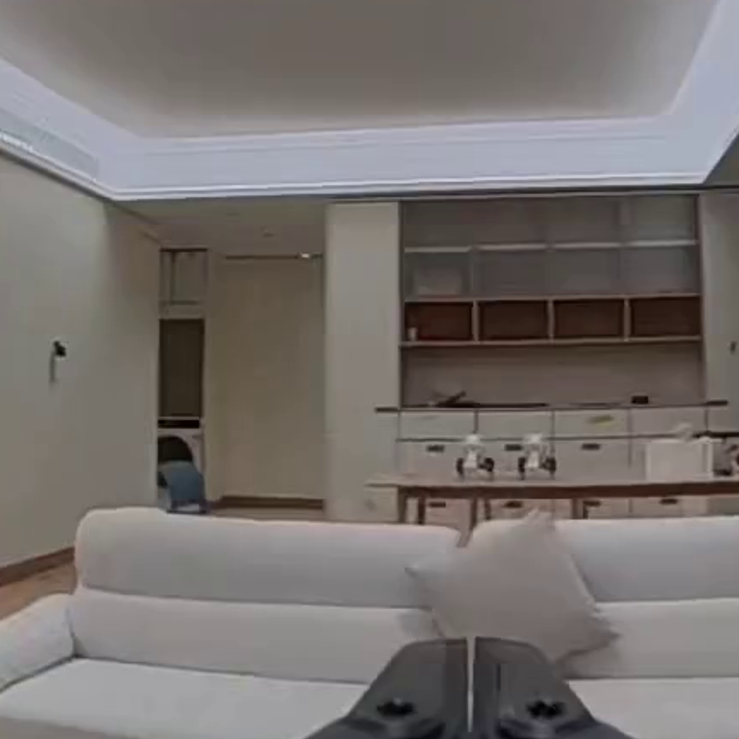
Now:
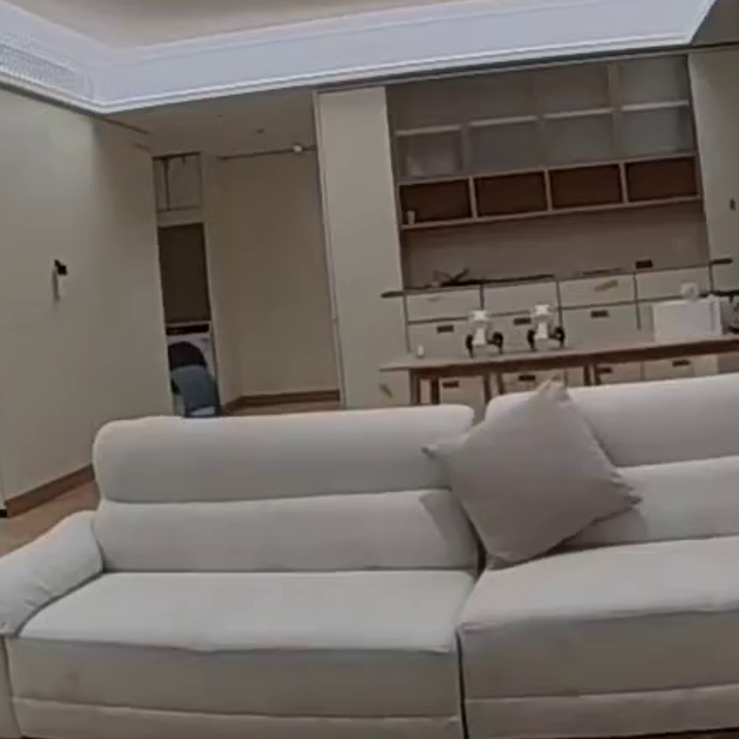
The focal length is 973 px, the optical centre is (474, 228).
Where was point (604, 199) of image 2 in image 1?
[606, 332]
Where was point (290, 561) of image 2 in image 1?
[262, 666]
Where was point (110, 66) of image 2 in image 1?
[129, 155]
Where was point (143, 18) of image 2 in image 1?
[166, 111]
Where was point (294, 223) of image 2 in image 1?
[295, 329]
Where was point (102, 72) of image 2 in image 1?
[119, 160]
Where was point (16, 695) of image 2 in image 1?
out of view
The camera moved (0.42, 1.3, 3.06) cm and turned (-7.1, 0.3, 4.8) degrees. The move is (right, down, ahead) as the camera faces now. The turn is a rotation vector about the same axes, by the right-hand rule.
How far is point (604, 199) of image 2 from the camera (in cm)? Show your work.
Same point in image 1: (606, 332)
Lens distortion: small
With the camera's turn undone = (606, 332) rotated by (7.1, -0.3, -4.8) degrees = (603, 200)
Parallax in x = 603 - 604 = -1 px, too small to triangulate
Depth by eye ≈ 565.4 cm
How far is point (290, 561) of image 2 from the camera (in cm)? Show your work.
Same point in image 1: (262, 666)
Lens distortion: too large to triangulate
Depth by eye ≈ 254.8 cm
